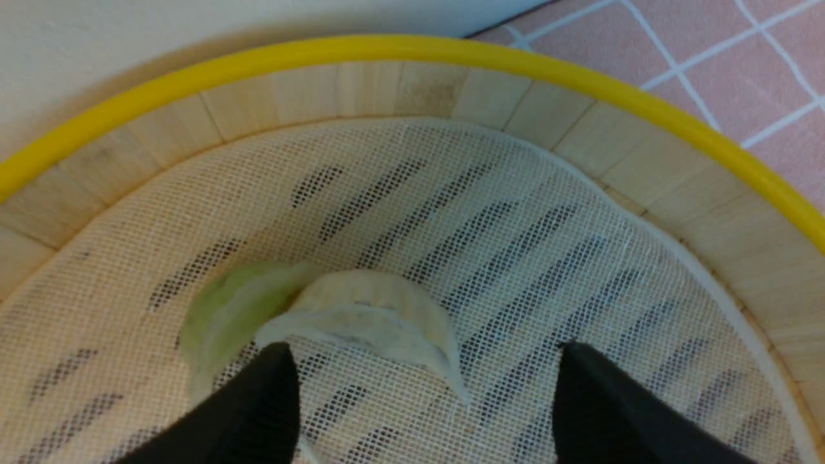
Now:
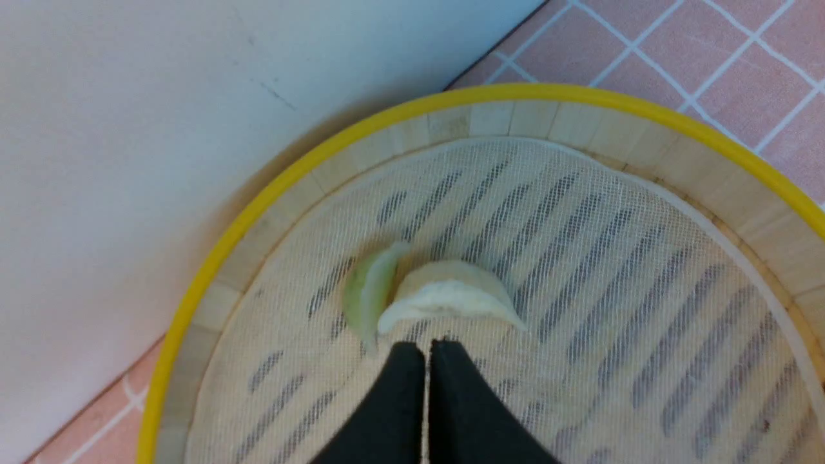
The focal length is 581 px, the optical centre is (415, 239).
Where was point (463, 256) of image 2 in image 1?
[397, 280]
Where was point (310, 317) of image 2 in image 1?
[145, 314]
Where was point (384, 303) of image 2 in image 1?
[265, 319]
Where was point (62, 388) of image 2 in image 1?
out of view
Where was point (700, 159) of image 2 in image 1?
[759, 232]
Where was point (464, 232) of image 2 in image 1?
[405, 247]
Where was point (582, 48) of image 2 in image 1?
[616, 53]
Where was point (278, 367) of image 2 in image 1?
[71, 378]
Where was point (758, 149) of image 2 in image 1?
hidden
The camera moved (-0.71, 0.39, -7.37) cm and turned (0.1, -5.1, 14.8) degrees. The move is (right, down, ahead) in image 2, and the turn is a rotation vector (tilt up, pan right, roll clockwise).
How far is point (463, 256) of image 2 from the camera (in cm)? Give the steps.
In image 1: (397, 280)
Lens distortion: small
Without the rotation = (397, 280) rotated by (-0.1, 5.1, -14.8) degrees = (459, 278)
Disparity in y = 278 − 256 = 22 px
Pixels from centre = 278 − 239 = 39 px
Depth = (focal length × move down − pixels from centre × move ahead) / disparity = (581 × 0.39 − 39 × (-7.37)) / 22 = (226.59 − (-287.43)) / 22 = 514.02 / 22 = 23.4 cm
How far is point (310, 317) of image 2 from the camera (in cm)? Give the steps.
In image 1: (145, 314)
Lens distortion: small
Without the rotation = (145, 314) rotated by (-0.1, 5.1, -14.8) degrees = (232, 370)
Disparity in x = 232 − 310 = -78 px
Pixels from centre = 232 − 415 = -183 px
Depth = (focal length × move right − pixels from centre × move ahead) / disparity = (581 × (-0.71) − (-183) × (-7.37)) / (-78) = (-412.51 − 1348.71) / (-78) = -1761.22 / (-78) = 22.6 cm
